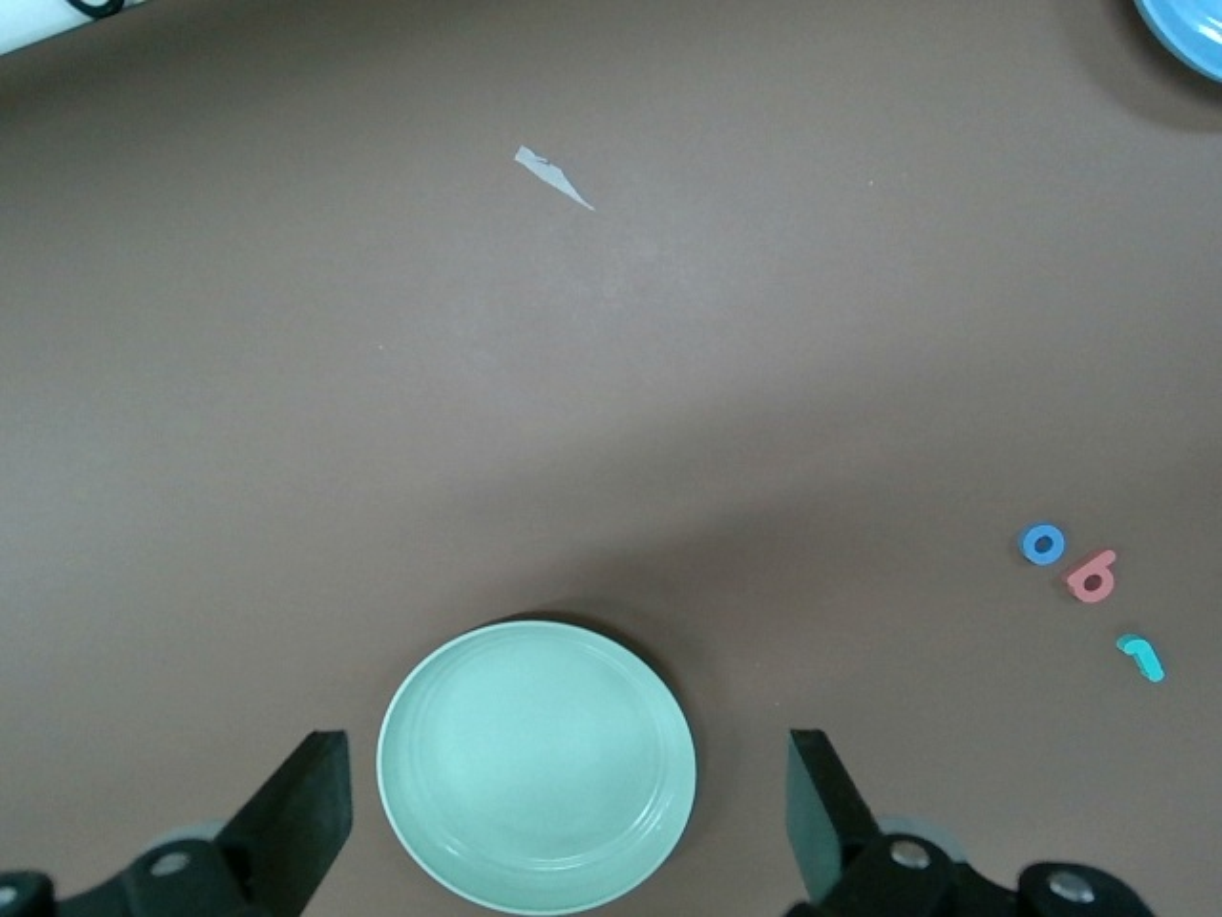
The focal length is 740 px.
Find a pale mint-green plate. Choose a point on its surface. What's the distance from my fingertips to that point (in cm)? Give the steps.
Where the fingertips would meet: pixel (570, 746), depth ≈ 16.4 cm
Pale mint-green plate: pixel (537, 753), depth ≈ 47.4 cm
Ahead = object depth - fingertip depth = 47.4 - 16.4 = 31.0 cm
Right of the fingertips ≈ -4.1 cm
Down from the fingertips ≈ 12.2 cm
Straight-line distance = √(ahead² + right² + down²) = √(31.0² + (-4.1)² + 12.2²) = 33.6 cm
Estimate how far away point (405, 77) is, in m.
0.420
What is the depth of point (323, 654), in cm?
47.3
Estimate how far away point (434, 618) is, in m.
0.467
